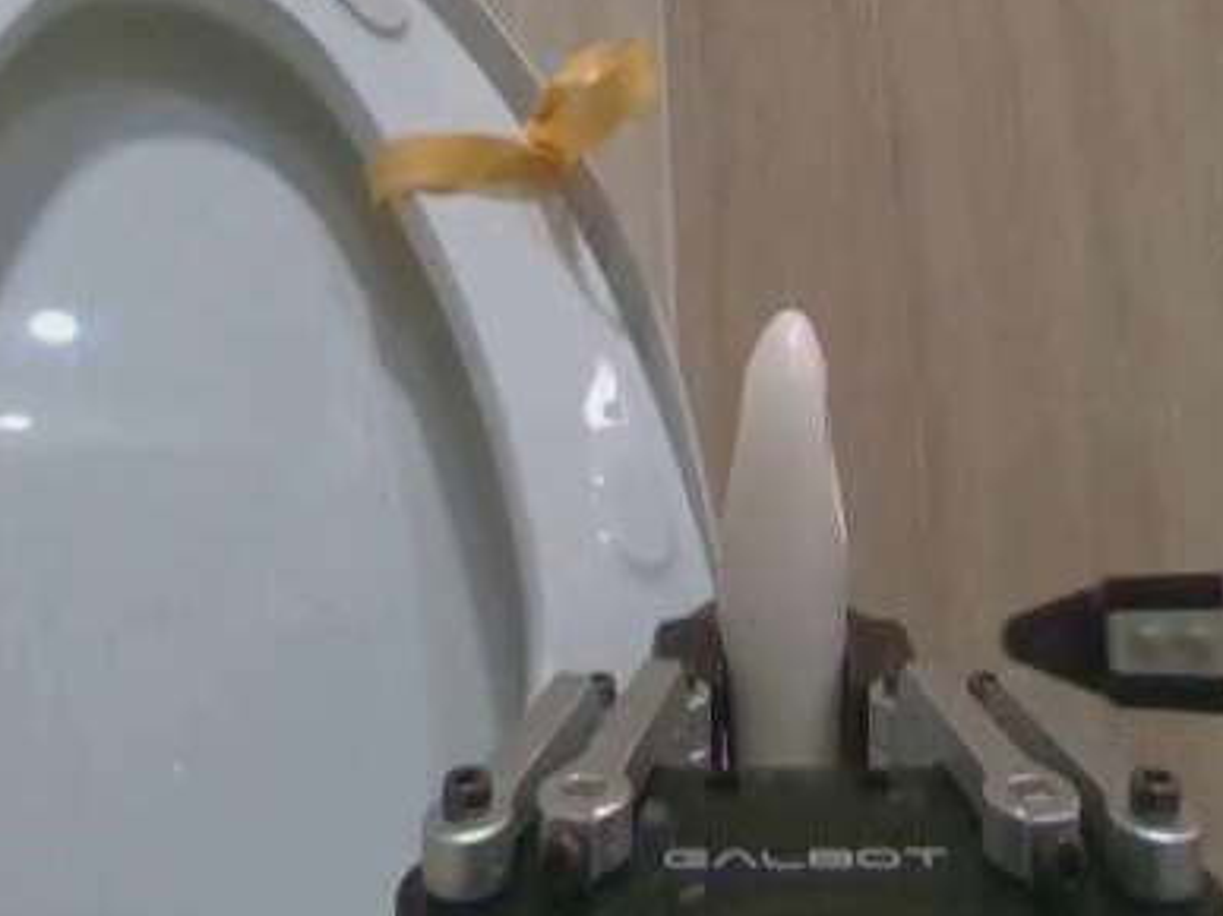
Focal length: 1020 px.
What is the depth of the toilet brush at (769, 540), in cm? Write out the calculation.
True span ~ 2.2 cm
Endpoints: (722, 540), (848, 540)
Span in pixels = 848 - 722 = 126 px
Depth = focal length * true span / span in pixels = 1020 * 2.2 / 126 = 17.8 cm
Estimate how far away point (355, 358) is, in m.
0.421
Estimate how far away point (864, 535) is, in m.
0.740
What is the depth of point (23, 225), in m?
0.355
